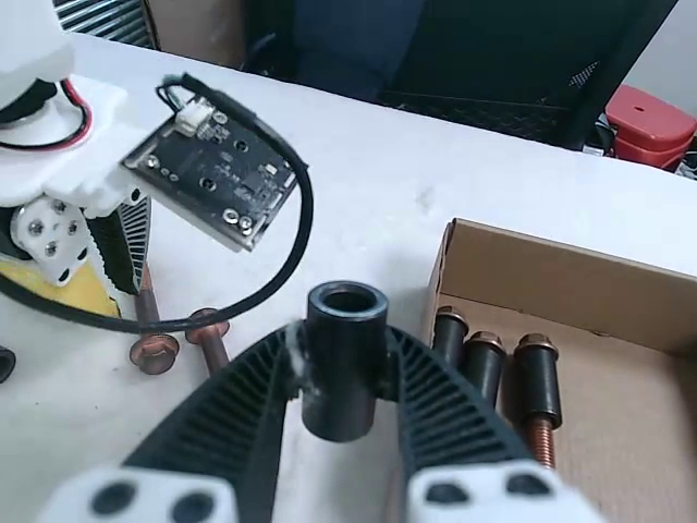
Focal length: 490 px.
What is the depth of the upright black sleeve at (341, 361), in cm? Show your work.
Actual size ≈ 2.3 cm
Edge pixels: (290, 360), (385, 362)
Apparent size = √((385 − 290)² + (362 − 360)²) = 95 px
Depth = focal length × actual size ÷ apparent size = 490 × 2.3 ÷ 95 = 11.9 cm
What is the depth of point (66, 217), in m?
0.170
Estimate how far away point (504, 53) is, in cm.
51.6
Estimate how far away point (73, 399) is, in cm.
19.4
